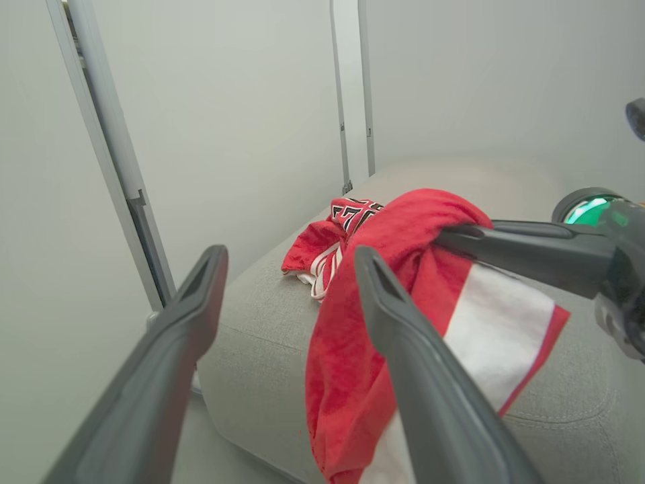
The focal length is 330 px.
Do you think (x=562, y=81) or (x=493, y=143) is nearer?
(x=562, y=81)

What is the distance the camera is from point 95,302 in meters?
0.593

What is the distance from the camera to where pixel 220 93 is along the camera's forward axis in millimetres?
819

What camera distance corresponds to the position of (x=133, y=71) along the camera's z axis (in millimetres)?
609

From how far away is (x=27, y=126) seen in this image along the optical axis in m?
0.466

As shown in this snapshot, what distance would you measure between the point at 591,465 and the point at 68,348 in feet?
2.418

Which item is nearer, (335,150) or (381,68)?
(381,68)

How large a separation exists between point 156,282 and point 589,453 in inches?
29.69

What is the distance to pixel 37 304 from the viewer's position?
505 mm

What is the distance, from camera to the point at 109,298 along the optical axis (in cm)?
61.9

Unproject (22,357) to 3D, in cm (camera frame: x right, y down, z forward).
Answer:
(-48.4, 18.8, 49.0)

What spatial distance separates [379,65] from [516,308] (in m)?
1.278

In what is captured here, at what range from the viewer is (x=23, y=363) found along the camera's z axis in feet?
1.611

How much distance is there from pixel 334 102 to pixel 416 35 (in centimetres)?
39.7

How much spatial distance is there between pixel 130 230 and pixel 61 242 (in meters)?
0.131

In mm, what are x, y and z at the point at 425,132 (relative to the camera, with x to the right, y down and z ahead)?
(388, -412, 1249)

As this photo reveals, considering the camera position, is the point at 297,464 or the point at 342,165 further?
the point at 342,165

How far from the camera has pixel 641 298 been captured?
133 millimetres

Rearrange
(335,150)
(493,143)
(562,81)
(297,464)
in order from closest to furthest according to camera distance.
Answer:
(297,464)
(562,81)
(493,143)
(335,150)

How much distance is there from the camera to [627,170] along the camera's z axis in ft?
3.396

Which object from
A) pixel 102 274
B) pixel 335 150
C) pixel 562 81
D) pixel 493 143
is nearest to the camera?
pixel 102 274

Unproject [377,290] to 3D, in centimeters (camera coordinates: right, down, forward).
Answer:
(1.5, 1.3, 8.9)

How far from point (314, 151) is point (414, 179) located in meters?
0.475
